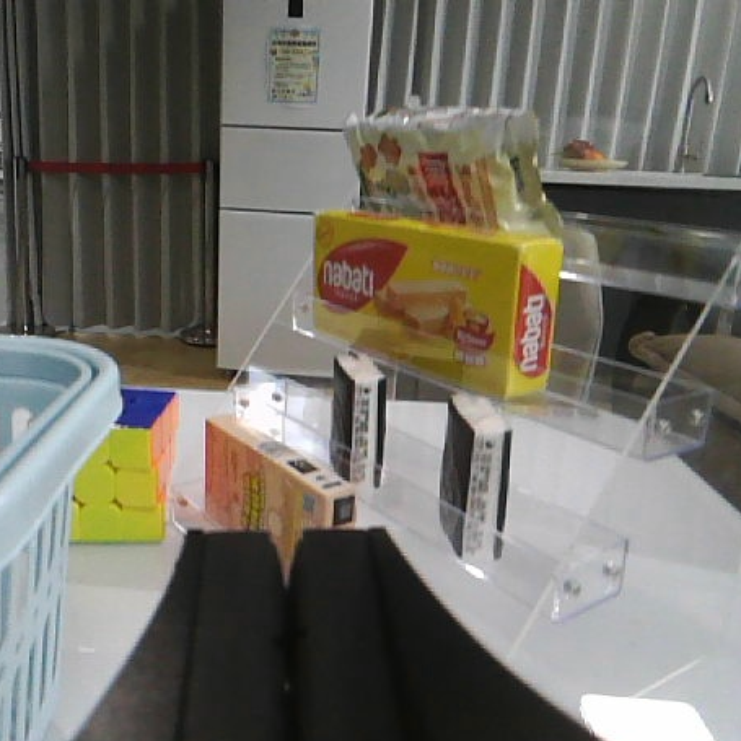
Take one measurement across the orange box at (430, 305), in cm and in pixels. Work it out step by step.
True span ≈ 9.4 cm
Endpoints: (423, 369), (441, 224)
Span in pixels = √((441 - 423)² + (369 - 224)²) = 146 px
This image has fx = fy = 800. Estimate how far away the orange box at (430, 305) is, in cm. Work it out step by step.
Distance = focal length × true span / span in pixels = 800 × 9.4 / 146 = 51.5 cm
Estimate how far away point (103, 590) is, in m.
0.532
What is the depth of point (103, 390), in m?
0.341
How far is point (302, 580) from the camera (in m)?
0.101
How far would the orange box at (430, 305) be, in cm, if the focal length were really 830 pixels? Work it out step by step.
Distance = focal length × true span / span in pixels = 830 × 9.4 / 146 = 53.4 cm
